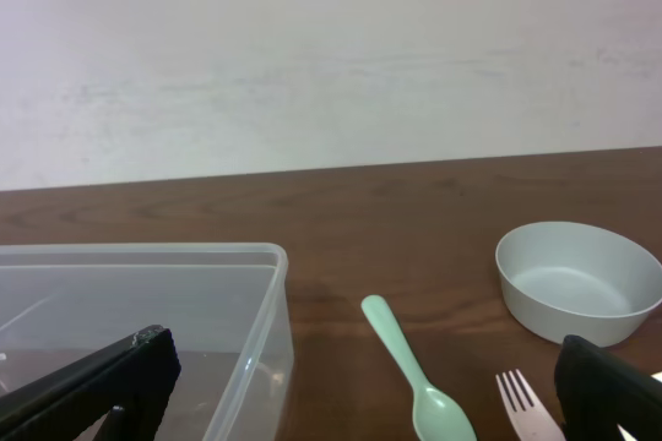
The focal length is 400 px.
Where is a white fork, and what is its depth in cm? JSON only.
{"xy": [526, 417], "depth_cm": 24.9}
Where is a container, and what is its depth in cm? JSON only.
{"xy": [65, 298], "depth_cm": 30.4}
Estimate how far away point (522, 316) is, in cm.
30.8
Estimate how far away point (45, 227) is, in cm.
53.5
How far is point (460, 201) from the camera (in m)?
0.494
